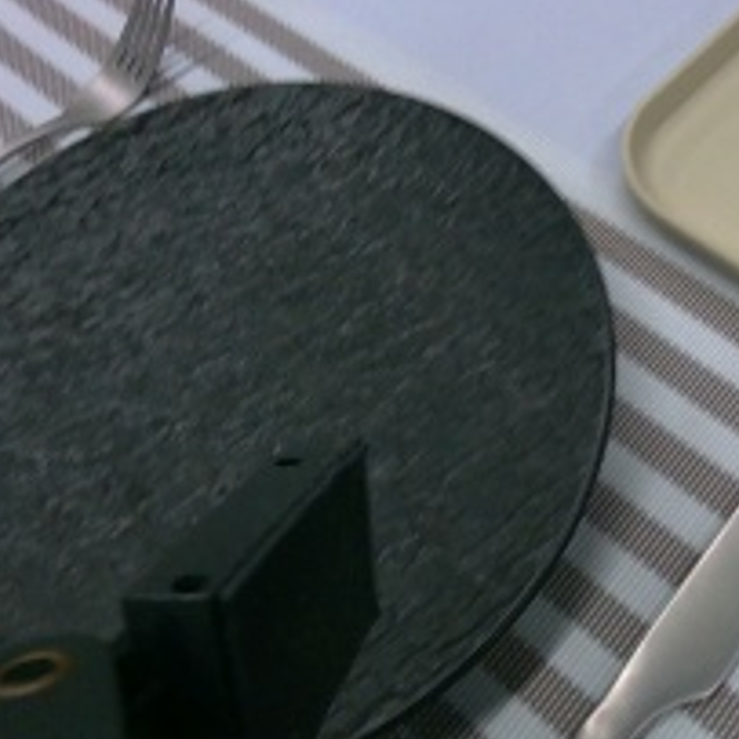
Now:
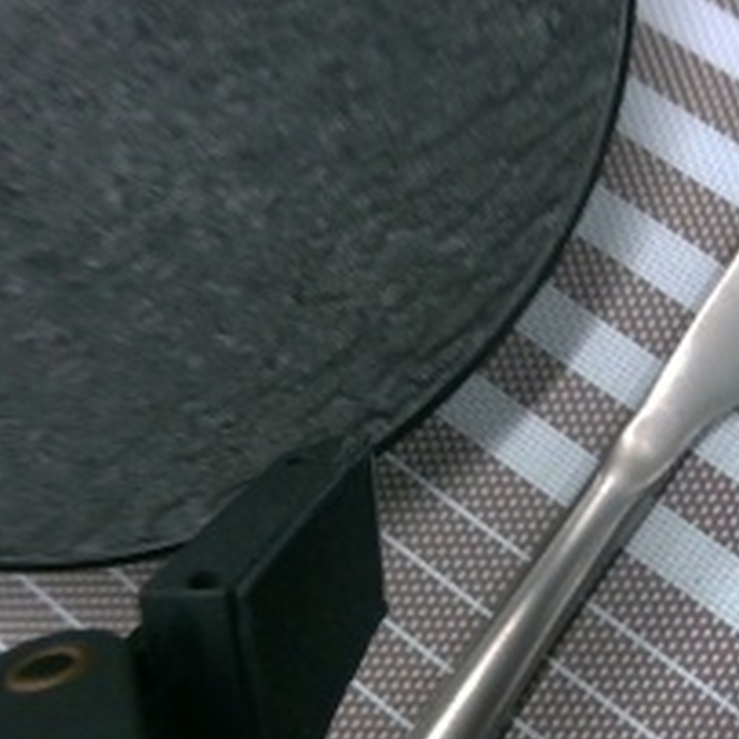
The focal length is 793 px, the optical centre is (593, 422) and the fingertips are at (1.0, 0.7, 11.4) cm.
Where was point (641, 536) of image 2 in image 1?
out of view
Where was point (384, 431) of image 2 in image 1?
[398, 709]
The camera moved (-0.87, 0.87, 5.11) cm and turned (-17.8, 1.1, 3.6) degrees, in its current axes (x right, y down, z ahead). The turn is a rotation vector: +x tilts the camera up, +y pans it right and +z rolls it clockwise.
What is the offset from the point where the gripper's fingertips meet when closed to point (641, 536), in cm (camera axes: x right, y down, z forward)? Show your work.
Same point in image 1: out of view, so can't triangulate
Depth by eye ~ 15.8 cm
Right of the camera = (x - centre x) * depth / focal length = (641 - 593) * 15.8 / 793 = 1.0 cm
Down from the camera = (y - centre y) * depth / focal length = (536 - 422) * 15.8 / 793 = 2.3 cm
Offset = (right, down, depth) - fingertips = (1.0, 2.3, 15.8) - (1.0, 0.7, 11.4) = (0.0, 1.6, 4.4) cm
Is that point where the fingertips would close? no
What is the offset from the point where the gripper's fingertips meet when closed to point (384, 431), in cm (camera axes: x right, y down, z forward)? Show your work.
Same point in image 1: (398, 709)
Lens distortion: small, but the point shifts too little to triangulate reliably
Depth by eye ~ 14.0 cm
Right of the camera = (x - centre x) * depth / focal length = (384 - 593) * 14.0 / 793 = -3.7 cm
Down from the camera = (y - centre y) * depth / focal length = (431 - 422) * 14.0 / 793 = 0.2 cm
Offset = (right, down, depth) - fingertips = (-3.7, 0.2, 14.0) - (1.0, 0.7, 11.4) = (-4.7, -0.5, 2.6) cm
Is that point where the fingertips would close? no
